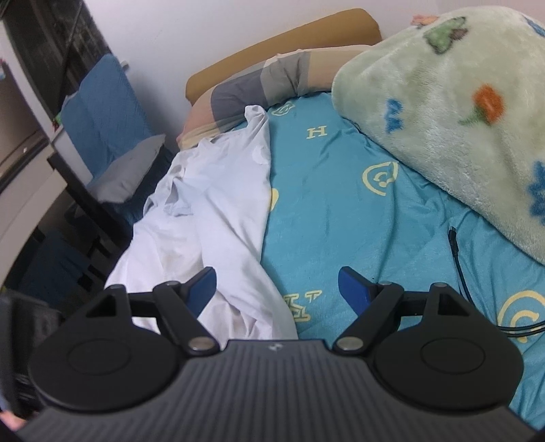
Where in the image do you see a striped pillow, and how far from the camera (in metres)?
[273,82], 0.639 metres

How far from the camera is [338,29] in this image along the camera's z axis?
0.762 meters

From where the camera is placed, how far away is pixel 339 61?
58.2 centimetres

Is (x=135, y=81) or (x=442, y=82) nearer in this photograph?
(x=442, y=82)

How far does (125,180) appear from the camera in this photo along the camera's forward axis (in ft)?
2.675

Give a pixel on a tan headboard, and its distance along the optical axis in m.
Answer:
(283, 44), 0.825 m

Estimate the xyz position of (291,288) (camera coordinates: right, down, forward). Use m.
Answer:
(0.015, 0.082, 0.259)

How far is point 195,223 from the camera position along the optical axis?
1.225ft

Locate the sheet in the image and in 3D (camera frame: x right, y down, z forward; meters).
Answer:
[341,211], at (0.082, 0.000, 0.315)

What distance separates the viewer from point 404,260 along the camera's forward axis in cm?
23.5

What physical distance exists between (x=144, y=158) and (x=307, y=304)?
91.9cm

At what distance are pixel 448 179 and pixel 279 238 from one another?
8.97 inches

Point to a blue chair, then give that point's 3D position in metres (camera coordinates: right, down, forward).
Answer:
(102, 112), at (-0.859, -0.486, 0.963)

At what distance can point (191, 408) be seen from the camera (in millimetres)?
35

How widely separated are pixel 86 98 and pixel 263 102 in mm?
1008

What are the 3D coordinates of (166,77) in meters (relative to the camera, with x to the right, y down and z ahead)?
(-0.541, -0.655, 1.026)

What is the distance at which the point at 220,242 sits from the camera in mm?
320

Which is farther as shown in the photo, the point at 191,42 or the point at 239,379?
the point at 191,42

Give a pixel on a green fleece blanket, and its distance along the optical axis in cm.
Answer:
[453, 112], 22.1 cm

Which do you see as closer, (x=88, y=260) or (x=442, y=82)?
(x=442, y=82)

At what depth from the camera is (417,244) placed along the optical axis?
0.243m

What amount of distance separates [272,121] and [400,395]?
0.631 meters

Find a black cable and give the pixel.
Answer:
[453,242]
